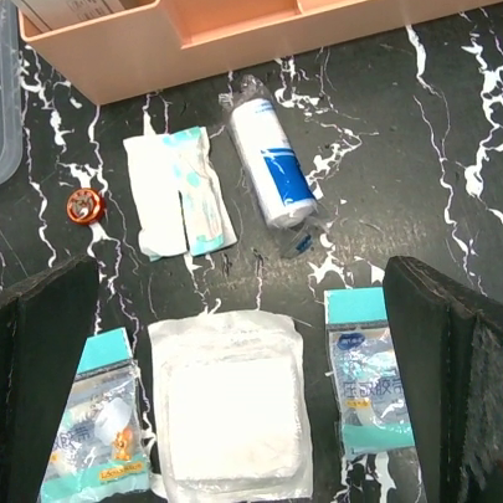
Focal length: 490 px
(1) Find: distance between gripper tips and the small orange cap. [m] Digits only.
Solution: 0.223
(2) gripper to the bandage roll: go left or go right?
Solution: right
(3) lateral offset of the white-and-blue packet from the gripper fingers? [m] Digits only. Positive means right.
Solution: -0.048
